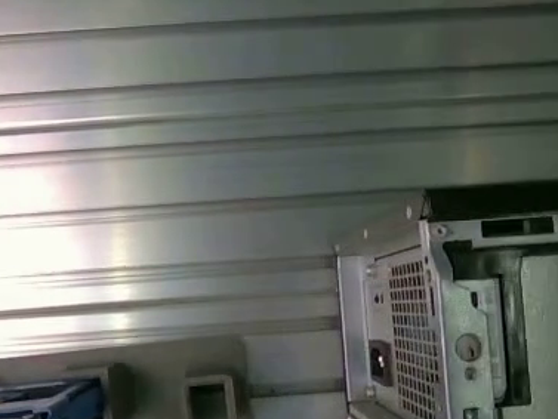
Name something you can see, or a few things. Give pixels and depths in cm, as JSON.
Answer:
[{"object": "open computer case", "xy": [410, 342], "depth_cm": 28.4}]

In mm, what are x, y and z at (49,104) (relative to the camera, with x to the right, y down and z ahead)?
(-150, -68, 380)

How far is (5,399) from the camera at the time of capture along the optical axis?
279 millimetres

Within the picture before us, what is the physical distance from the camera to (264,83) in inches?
15.59

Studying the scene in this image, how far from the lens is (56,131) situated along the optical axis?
378 millimetres

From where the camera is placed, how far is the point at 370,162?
1.294ft

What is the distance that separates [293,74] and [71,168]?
0.517 feet

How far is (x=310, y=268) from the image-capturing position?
37.9 cm

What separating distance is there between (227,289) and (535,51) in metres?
0.26

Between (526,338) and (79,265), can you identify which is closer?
(526,338)

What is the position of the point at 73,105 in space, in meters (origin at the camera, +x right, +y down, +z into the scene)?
(-0.135, -0.067, 0.381)

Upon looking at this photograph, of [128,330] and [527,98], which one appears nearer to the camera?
[128,330]

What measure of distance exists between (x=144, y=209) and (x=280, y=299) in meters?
0.10

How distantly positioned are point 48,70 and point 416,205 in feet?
0.90

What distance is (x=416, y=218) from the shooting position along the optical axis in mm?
224

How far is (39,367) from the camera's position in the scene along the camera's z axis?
1.139 ft

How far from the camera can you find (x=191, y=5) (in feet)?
1.31
